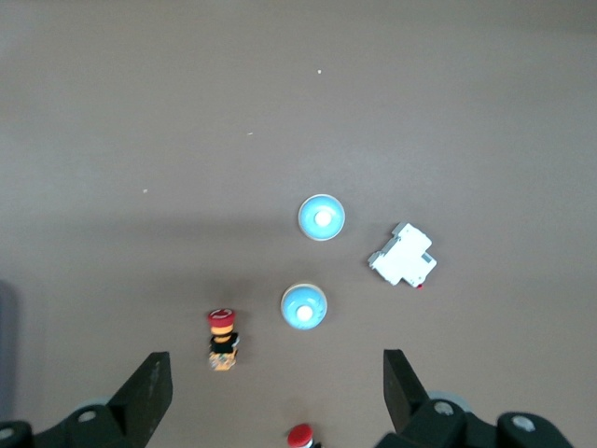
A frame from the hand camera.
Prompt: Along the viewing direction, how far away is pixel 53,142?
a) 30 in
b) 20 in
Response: b) 20 in

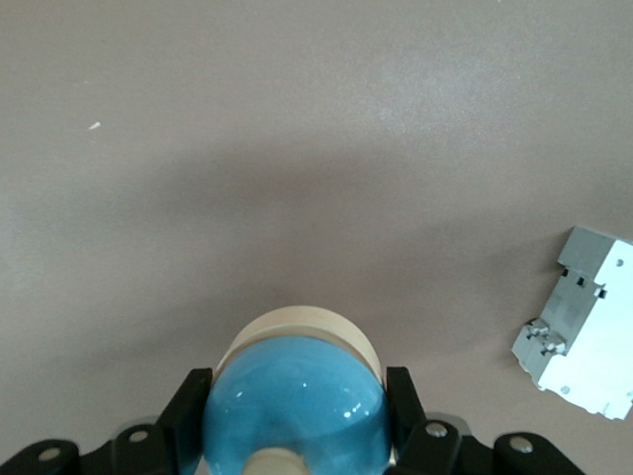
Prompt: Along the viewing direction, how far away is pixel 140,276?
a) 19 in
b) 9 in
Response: b) 9 in

